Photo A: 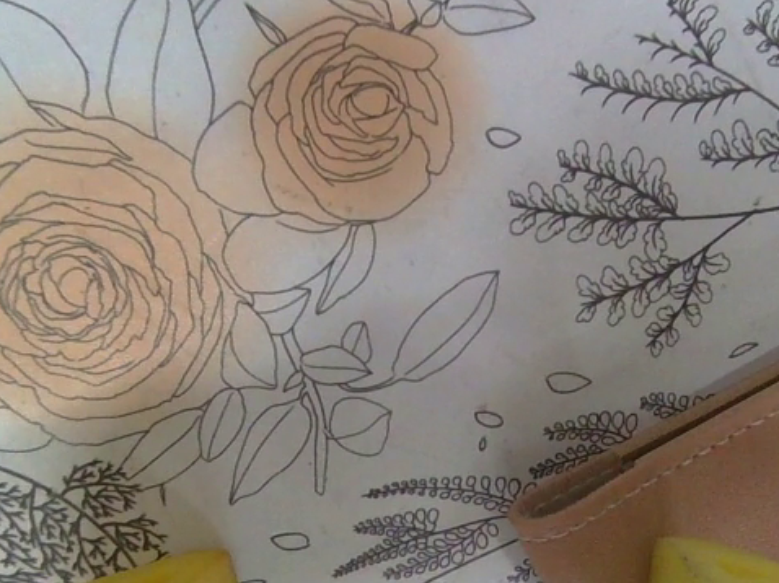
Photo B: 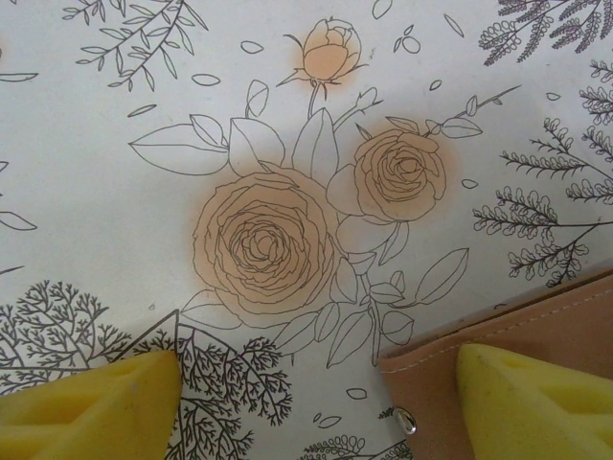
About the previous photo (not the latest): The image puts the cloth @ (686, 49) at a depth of 3 inches.
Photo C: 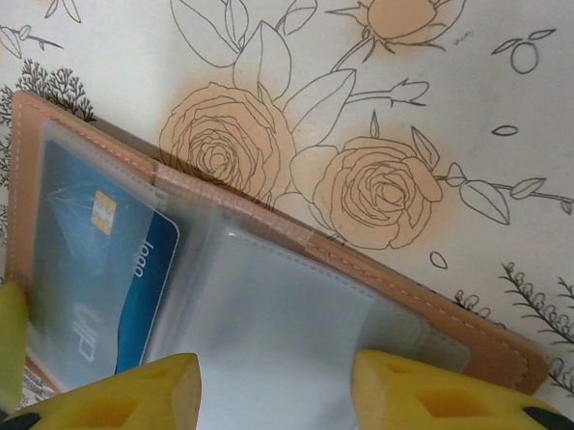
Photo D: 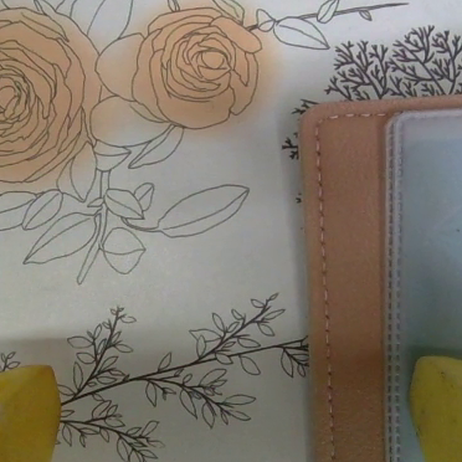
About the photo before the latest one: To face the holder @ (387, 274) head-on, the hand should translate 1 inch right and 1 inch up.
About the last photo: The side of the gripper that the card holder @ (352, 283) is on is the right.
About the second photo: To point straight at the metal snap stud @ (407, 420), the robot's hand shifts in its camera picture down.
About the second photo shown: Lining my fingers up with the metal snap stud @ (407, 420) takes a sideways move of 1 inch right.
